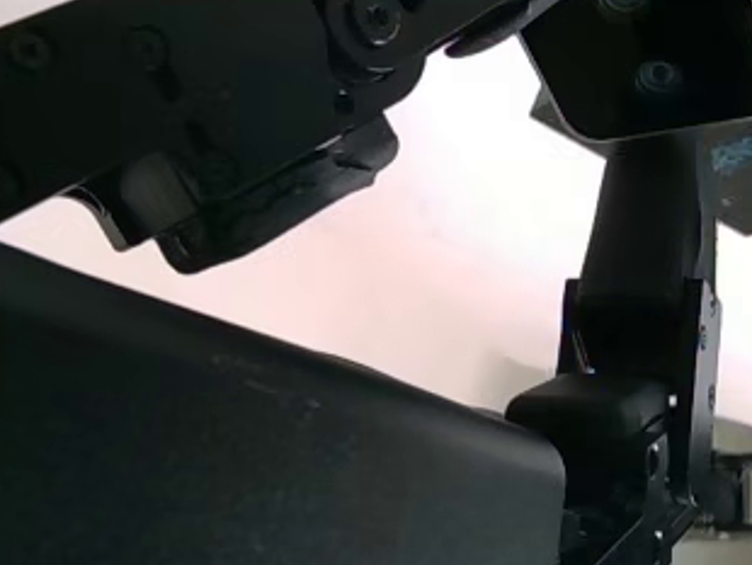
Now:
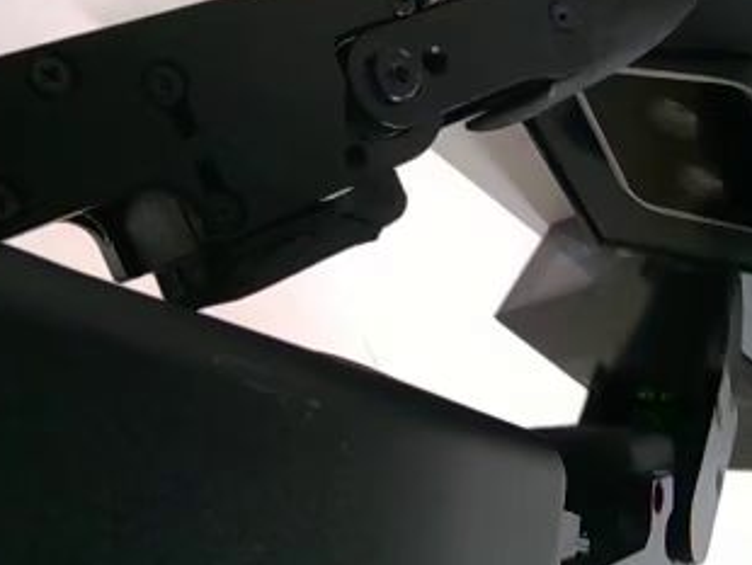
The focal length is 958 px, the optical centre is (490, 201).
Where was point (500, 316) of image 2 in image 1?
[536, 113]
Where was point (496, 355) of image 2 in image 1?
[537, 174]
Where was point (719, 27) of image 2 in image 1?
out of view
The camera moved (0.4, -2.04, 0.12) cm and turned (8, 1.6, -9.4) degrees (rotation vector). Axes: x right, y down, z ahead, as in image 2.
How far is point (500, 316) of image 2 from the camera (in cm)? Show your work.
Same point in image 1: (536, 113)
Lens distortion: small
Without the rotation = (536, 113) rotated by (-8, -1.6, 9.4) degrees = (512, 253)
Shift in y = 253 - 316 = -63 px
Pixels from centre = 253 - 201 = 52 px
Depth = (focal length * move down - pixels from centre * move ahead) / shift = (958 * (-2.04) - 52 * 0.12) / (-63) = (-1954.32 - 6.24) / (-63) = -1960.56 / (-63) = 31.1 cm
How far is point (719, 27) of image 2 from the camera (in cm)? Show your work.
Same point in image 1: out of view, so can't triangulate
Depth: about 15.5 cm
